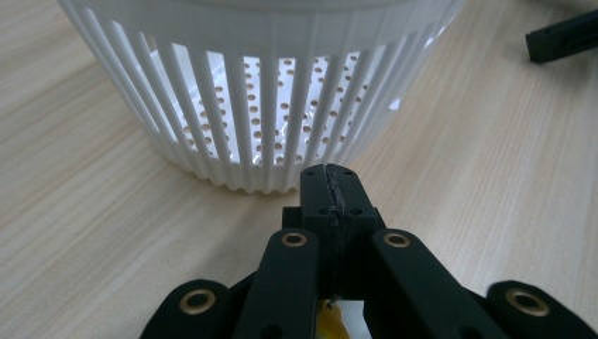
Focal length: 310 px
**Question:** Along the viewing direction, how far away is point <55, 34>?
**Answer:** The depth is 18 cm.

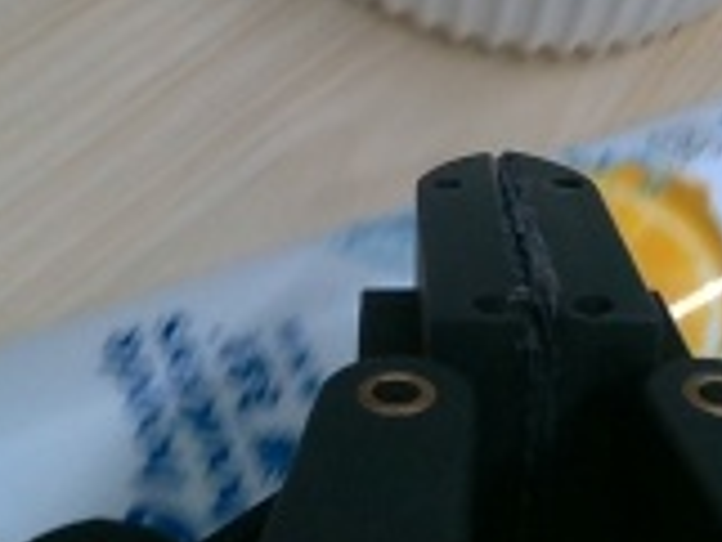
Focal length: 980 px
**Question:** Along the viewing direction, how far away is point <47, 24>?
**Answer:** The depth is 20 cm.

